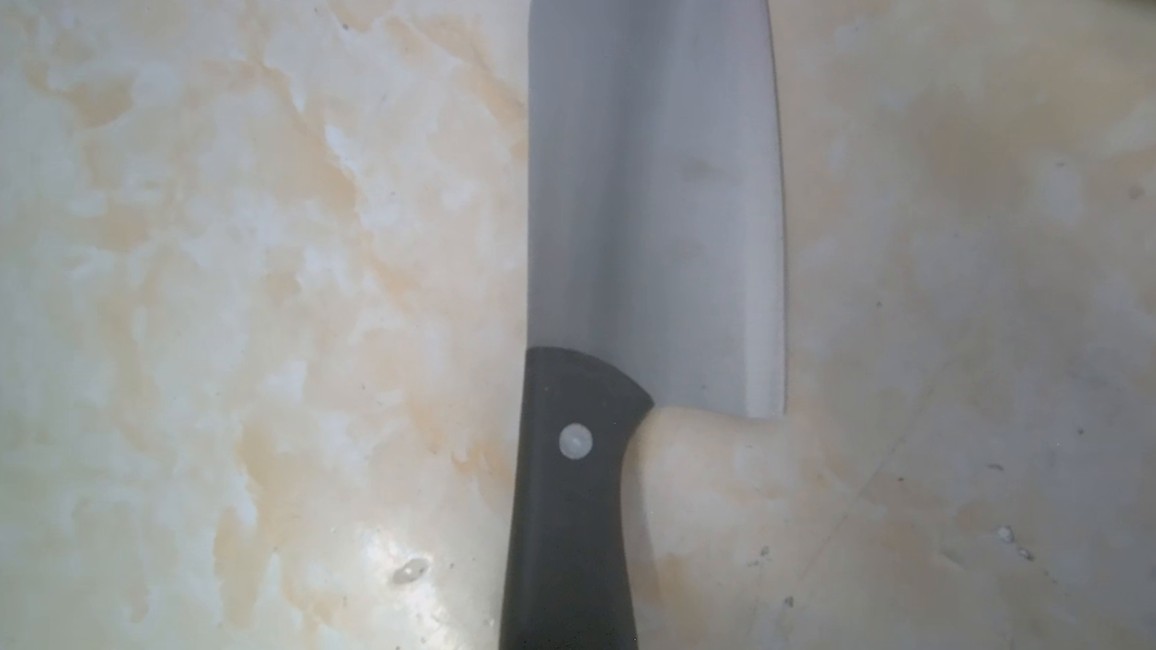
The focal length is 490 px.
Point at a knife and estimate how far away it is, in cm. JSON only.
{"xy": [657, 244], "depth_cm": 12.7}
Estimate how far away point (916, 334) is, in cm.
12.3
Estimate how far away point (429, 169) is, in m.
0.135
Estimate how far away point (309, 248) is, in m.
0.136
